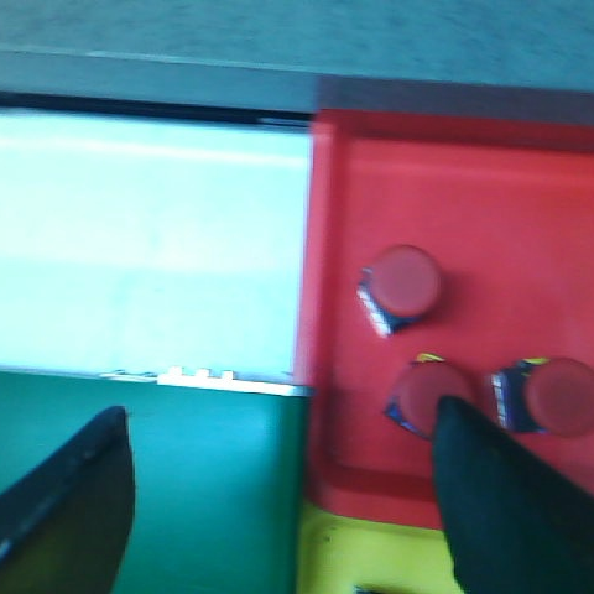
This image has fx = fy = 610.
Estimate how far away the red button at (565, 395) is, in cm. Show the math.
Real size ≈ 3.7 cm
Edges: (565, 359), (565, 436)
Apparent size = 436 - 359 = 77 px
Depth = focal length · real size / apparent size = 610 · 3.7 / 77 = 29.3 cm
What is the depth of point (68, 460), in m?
0.092
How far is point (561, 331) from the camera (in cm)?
37.6
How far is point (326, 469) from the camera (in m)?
0.356
